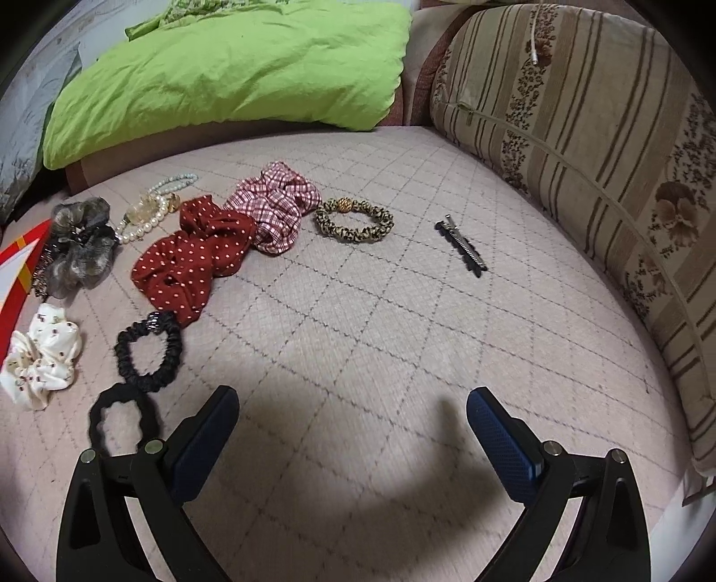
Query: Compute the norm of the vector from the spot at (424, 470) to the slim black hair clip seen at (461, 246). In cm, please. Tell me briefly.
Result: About 16.5 centimetres, straight-line.
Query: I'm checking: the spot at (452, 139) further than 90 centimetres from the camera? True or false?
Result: false
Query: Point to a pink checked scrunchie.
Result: (278, 202)
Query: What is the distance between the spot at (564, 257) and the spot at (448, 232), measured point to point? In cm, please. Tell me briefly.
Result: Roughly 13.4 centimetres in a straight line.
